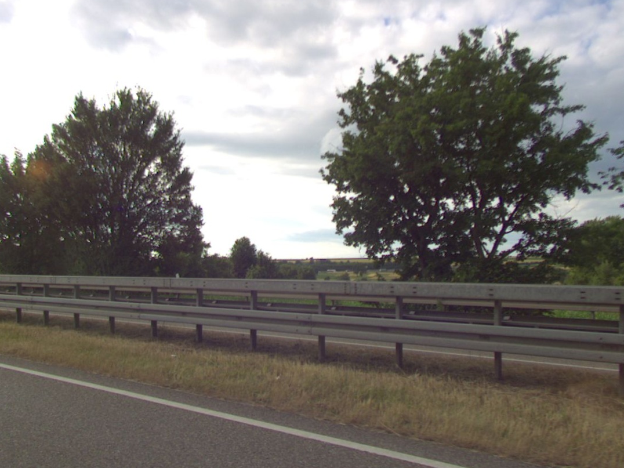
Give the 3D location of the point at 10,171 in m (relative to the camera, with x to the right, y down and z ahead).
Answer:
(-19.54, -3.98, 35.56)

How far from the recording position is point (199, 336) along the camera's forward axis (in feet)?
35.2

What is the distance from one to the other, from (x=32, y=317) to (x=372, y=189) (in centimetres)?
1360

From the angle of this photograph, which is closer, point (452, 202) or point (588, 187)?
point (588, 187)

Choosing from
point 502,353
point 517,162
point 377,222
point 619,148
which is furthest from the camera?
point 377,222

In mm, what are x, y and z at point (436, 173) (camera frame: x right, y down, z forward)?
(4168, -2001, 20426)

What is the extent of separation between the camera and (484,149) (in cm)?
2223

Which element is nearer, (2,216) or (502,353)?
(502,353)

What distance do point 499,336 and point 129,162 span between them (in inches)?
1002

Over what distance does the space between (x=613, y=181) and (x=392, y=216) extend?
719 centimetres

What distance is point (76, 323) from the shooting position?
529 inches

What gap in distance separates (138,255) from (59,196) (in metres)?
5.37

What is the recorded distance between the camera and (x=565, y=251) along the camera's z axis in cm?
2128

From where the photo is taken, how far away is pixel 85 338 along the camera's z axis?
434 inches

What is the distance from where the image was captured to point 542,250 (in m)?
21.8

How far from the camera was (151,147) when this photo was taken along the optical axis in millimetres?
31540

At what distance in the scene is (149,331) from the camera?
39.0 feet

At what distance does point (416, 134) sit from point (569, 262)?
6.76 m

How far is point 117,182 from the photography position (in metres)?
28.6

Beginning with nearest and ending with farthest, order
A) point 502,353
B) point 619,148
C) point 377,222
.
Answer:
point 502,353, point 619,148, point 377,222

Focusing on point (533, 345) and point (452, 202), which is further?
point (452, 202)

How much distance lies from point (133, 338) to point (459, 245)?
45.9 ft

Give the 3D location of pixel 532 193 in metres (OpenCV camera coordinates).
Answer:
(7.19, -1.29, 20.30)
